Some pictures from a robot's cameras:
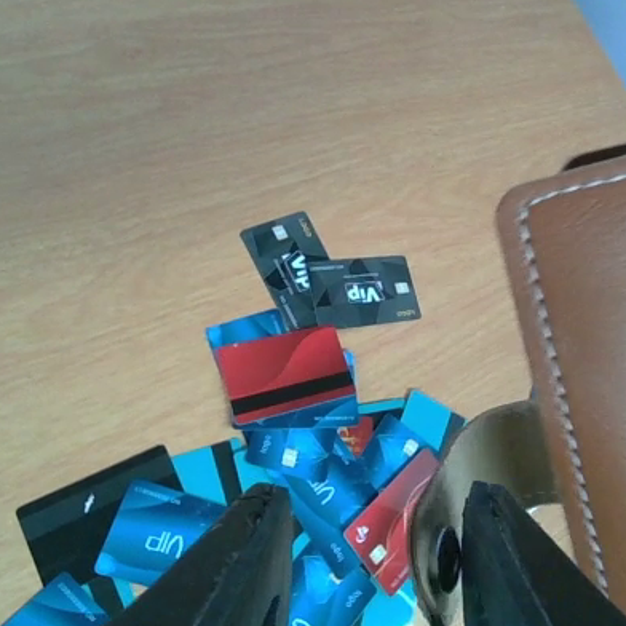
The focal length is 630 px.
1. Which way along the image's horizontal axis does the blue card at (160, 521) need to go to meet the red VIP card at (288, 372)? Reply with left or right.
Right.
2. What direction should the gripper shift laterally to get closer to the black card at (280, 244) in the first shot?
Left.
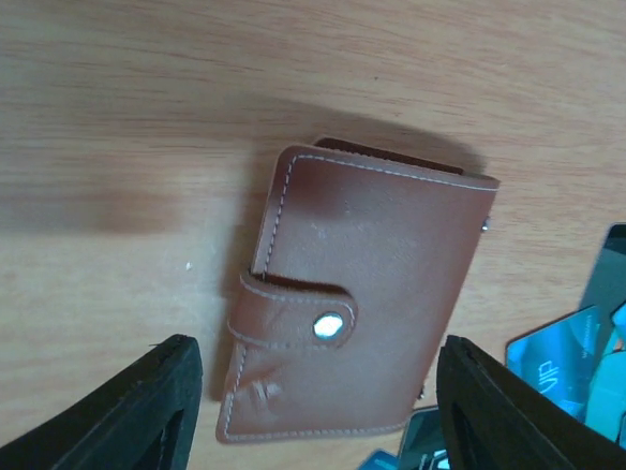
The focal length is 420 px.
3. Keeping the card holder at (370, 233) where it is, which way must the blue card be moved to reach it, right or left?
Left.
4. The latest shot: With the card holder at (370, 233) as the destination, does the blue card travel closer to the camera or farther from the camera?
Closer.
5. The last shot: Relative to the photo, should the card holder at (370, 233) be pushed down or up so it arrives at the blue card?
Down.
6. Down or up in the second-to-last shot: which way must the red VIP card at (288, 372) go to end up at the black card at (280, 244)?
Up.
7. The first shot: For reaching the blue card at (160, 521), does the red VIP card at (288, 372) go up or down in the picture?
Down.
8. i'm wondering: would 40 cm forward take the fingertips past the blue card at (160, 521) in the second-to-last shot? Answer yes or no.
Yes.
